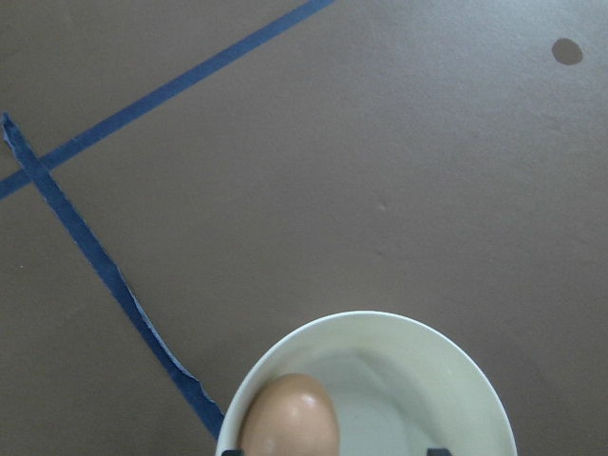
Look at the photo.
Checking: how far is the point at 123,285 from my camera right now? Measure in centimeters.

I'd say 23.0 cm.

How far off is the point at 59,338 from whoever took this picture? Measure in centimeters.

Close to 21.9 cm.

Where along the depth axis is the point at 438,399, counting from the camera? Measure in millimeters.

The camera is 215 mm from the point at 438,399.

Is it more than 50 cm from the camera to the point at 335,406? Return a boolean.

false

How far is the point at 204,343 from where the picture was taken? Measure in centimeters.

I'd estimate 22.6 cm.

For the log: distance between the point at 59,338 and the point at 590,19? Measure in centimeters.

They're about 40.2 cm apart.

